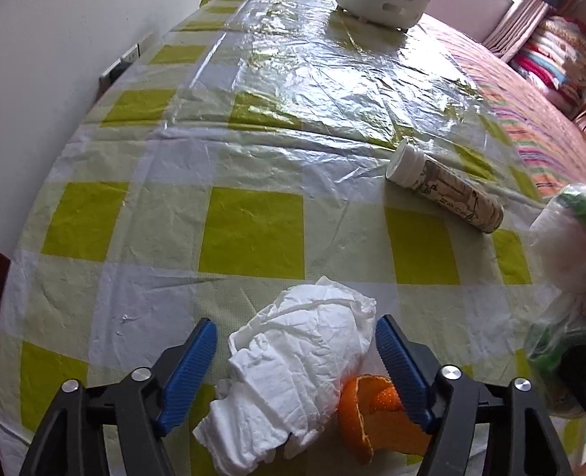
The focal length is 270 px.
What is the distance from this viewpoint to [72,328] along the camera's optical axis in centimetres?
10.3

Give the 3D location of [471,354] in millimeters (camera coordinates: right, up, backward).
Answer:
(120, -77, -138)

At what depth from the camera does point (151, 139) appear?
0.558 ft

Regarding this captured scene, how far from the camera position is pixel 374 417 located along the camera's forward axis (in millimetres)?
93

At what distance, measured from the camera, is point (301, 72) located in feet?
0.818

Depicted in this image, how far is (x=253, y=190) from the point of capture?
0.164m

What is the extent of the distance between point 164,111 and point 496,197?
1.070 ft

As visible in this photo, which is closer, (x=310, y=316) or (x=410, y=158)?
(x=310, y=316)

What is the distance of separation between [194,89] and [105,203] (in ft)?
0.437

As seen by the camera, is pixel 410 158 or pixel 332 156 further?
pixel 332 156

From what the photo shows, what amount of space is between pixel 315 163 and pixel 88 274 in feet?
0.539

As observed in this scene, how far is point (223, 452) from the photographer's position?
0.067m

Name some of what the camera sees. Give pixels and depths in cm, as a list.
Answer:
- table (252, 232): 15.1 cm

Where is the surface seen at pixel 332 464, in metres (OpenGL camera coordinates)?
(0.019, -0.113, -0.098)

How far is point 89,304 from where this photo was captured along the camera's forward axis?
0.366 feet

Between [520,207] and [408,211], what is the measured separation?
186 millimetres

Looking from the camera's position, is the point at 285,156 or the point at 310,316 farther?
the point at 285,156

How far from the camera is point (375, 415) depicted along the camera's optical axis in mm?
93
